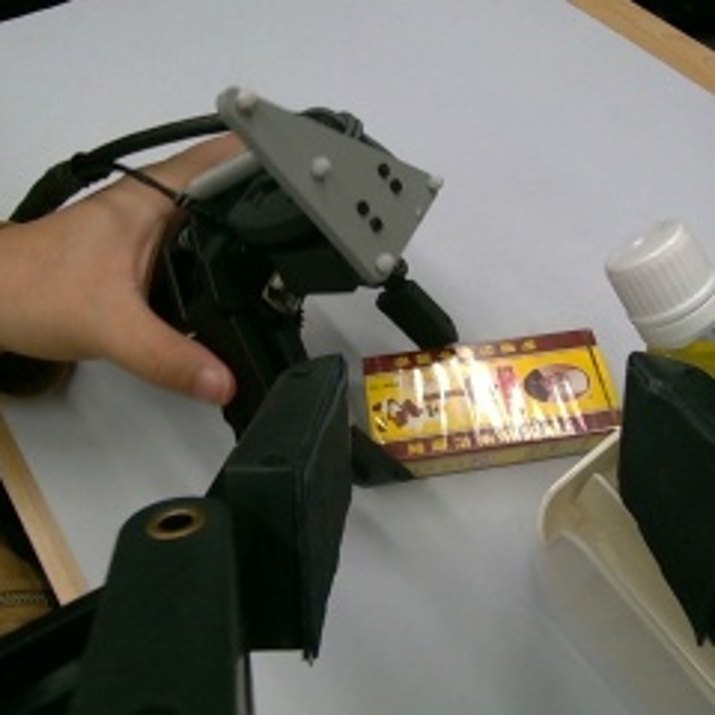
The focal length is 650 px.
Q1. If the robot turns its camera a little to the right, does the yellow box at x=478, y=406 move toward the middle of the view?
A1. yes

Q2. If you swept your gaze across the photo from one side edge to the other, which edge, right or left, should you start from to reach the yellow box at x=478, y=406 as early as possible?
A2. right

